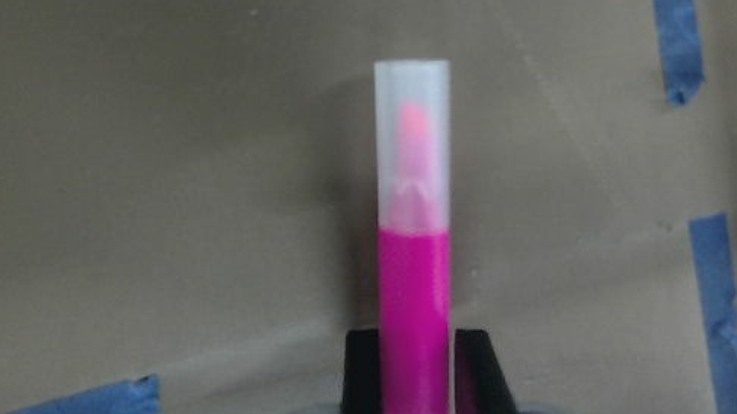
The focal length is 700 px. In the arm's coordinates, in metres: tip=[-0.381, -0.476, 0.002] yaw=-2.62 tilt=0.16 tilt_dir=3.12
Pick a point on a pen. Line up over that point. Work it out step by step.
Pen: at (413, 287)
Spot straight below the gripper: (416, 372)
Offset right in the picture ~ -0.003 m
Offset up in the picture ~ 0.023 m
Picture right, in the arm's axes = (cos(yaw), sin(yaw)) = (cos(-2.62), sin(-2.62)) = (-0.867, -0.498)
Picture up, in the arm's axes = (-sin(yaw), cos(yaw)) = (0.498, -0.867)
Move = offset right * picture right + offset up * picture up = -0.003 * (-0.867, -0.498) + 0.023 * (0.498, -0.867) = (0.014, -0.018) m
Target = tip + move = (-0.381, -0.476) + (0.014, -0.018) = (-0.367, -0.494) m
Length of the move = sqrt(0.014**2 + (-0.018)**2) = 0.023 m
Already lined up (within 0.02 m)? 0.023 >= 0.02, so no
